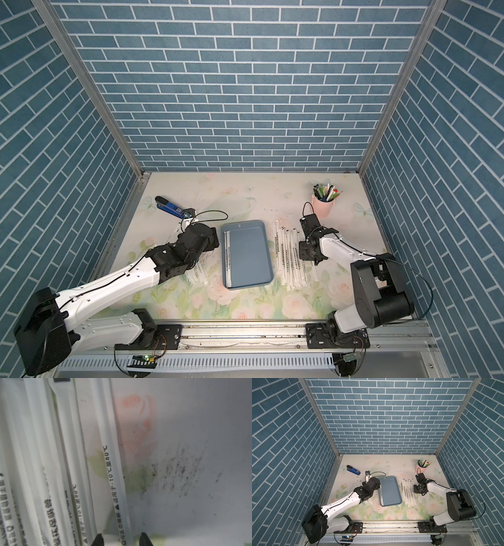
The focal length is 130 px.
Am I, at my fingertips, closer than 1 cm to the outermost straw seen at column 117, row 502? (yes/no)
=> No.
